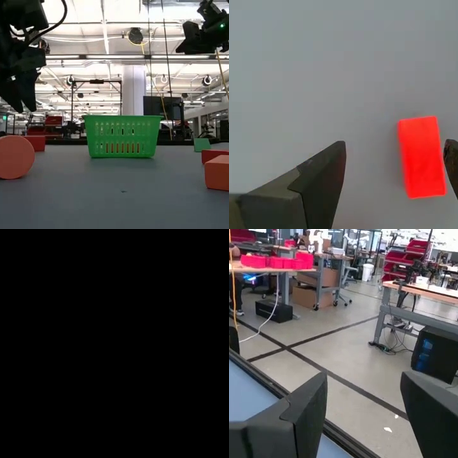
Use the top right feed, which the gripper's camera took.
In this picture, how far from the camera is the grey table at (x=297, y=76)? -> Approximately 21.0 centimetres.
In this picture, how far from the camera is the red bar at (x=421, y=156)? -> Approximately 15.0 centimetres.
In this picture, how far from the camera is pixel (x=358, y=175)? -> Approximately 18.8 centimetres.
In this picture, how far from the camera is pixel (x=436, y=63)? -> Approximately 19.1 centimetres.
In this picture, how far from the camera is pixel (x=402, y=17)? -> Approximately 20.2 centimetres.
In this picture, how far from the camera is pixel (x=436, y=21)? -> Approximately 19.6 centimetres.
